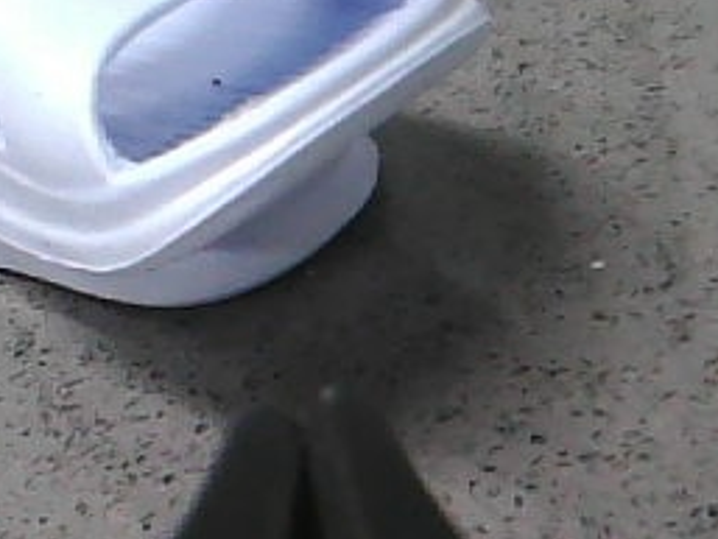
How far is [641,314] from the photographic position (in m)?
0.29

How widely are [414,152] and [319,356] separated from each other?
73 millimetres

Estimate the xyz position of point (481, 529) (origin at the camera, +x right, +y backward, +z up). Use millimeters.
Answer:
(22, -256, -47)

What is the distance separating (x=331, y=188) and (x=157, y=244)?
0.09 m

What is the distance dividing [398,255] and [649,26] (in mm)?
104

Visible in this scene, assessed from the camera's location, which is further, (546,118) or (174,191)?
(546,118)

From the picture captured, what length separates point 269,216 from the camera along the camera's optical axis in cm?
29.8

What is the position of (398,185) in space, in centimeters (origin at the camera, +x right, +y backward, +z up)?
(1.0, -34.0, 2.1)

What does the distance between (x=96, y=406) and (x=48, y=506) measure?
0.089ft

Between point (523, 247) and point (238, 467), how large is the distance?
21.6 centimetres

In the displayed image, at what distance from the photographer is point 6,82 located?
256mm

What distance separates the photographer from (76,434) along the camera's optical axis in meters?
0.30

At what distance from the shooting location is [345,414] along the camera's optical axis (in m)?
0.11

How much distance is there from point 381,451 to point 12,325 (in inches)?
9.84

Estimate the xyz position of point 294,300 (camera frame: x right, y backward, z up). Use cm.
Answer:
(-1.5, -31.6, -0.7)

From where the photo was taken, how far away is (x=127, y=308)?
33.1 centimetres

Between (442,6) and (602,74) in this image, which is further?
(602,74)

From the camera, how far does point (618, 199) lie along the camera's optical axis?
315mm

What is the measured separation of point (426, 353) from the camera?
29.3 cm

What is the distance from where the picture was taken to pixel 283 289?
321mm
